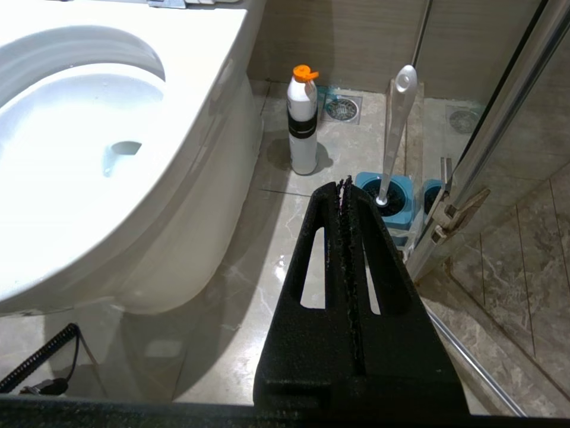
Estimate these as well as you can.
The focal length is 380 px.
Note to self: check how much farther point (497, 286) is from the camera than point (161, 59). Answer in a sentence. The distance from the camera to point (497, 286) exceeds that to point (161, 59) by 0.199 meters.
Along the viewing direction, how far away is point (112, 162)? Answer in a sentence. The photo places point (112, 162) at a depth of 0.673 meters.
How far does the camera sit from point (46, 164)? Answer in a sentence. Point (46, 164) lies at roughly 0.606 meters from the camera.
